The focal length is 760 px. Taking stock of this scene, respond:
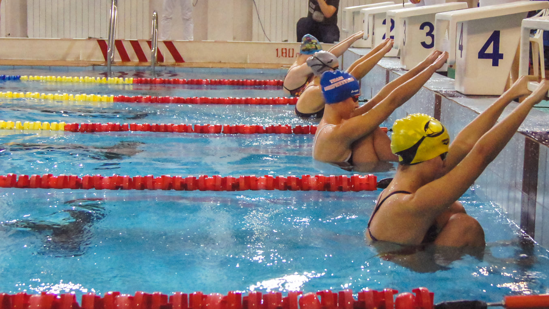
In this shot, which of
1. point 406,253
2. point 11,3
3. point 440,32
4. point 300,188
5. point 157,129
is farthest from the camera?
point 11,3

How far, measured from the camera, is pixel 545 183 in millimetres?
3039

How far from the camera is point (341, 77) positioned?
4246 mm

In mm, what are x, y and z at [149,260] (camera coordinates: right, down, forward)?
(-502, 426, 3099)

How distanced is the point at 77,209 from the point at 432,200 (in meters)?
1.91

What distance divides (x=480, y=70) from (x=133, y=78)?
18.0ft

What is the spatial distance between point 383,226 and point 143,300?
0.99m

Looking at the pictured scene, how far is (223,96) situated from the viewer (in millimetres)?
8282

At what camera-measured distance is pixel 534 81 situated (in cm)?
329

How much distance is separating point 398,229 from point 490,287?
406 millimetres

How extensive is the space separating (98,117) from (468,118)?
3671 millimetres

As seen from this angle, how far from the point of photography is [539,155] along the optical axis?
3078mm

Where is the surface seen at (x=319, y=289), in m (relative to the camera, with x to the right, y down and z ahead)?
(0.17, 0.50, 2.79)

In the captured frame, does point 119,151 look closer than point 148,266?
No

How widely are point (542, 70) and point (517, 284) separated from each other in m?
5.33

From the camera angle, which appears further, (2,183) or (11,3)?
(11,3)

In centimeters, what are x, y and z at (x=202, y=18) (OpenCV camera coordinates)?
(-126, -238, 1325)

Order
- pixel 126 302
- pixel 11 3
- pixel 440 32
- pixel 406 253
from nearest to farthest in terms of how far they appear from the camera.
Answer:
pixel 126 302 → pixel 406 253 → pixel 440 32 → pixel 11 3

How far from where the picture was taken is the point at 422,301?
247 centimetres

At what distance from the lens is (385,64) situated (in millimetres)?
6881

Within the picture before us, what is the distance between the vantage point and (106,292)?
2.64m

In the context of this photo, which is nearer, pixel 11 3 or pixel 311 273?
pixel 311 273

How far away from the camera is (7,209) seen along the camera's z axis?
152 inches
